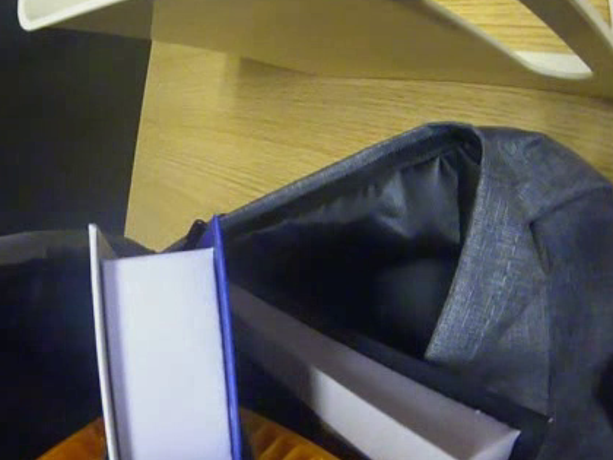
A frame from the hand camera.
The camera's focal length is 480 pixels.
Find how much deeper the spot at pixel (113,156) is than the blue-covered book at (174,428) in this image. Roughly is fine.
The spot at pixel (113,156) sits 16 inches further back.
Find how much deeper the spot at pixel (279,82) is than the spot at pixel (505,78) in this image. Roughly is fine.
The spot at pixel (279,82) sits 6 inches further back.
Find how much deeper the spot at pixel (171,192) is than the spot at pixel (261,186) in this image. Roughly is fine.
The spot at pixel (171,192) sits 4 inches further back.
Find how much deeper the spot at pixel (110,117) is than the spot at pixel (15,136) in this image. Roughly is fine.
The spot at pixel (110,117) sits 3 inches further back.
